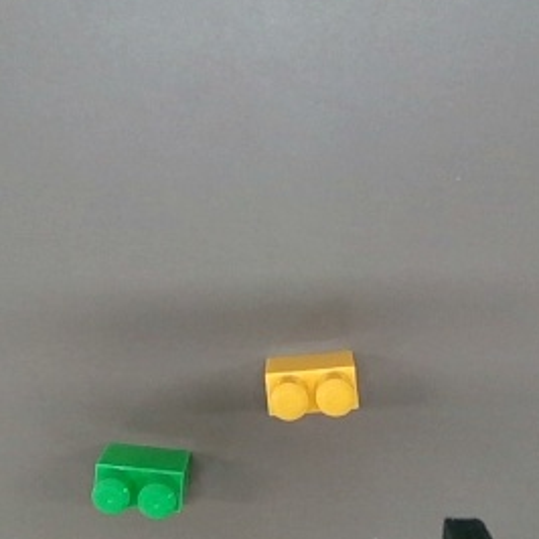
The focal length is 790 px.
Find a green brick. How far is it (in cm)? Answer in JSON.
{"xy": [142, 481], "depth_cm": 53.1}
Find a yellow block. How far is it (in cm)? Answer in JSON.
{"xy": [315, 386], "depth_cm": 53.8}
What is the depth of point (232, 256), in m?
0.56
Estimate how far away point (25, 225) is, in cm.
55.7
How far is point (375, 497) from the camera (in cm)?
58.9
